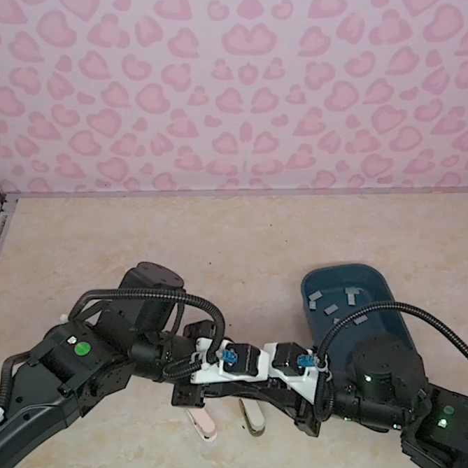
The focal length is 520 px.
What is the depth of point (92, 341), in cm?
52.5
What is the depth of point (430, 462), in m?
0.555
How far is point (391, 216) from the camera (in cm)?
120.0
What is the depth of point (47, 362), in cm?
50.4
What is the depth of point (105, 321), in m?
0.564
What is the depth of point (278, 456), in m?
0.858
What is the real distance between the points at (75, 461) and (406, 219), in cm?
84.4
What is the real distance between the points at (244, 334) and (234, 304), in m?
0.069
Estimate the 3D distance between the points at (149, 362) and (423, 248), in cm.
76.3
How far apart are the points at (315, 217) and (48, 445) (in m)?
0.714
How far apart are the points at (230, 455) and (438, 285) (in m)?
0.548
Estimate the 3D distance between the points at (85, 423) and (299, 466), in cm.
36.4
